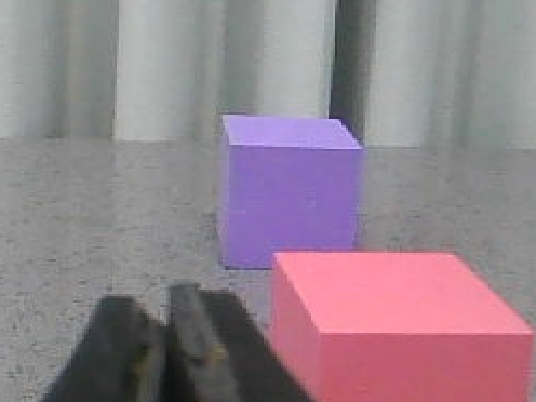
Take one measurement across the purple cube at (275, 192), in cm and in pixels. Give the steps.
Actual size ≈ 6.4 cm
Opposite edges: (222, 190), (360, 196)
Apparent size = √((360 - 222)² + (196 - 190)²) = 138 px
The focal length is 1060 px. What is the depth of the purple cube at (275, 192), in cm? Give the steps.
Distance from the camera = focal length · actual size / apparent size = 1060 · 6.4 / 138 = 49.2 cm
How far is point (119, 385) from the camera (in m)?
0.096
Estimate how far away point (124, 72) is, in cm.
71.9
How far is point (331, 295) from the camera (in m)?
0.310
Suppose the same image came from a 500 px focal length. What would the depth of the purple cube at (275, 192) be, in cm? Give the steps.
Distance from the camera = focal length · actual size / apparent size = 500 · 6.4 / 138 = 23.2 cm
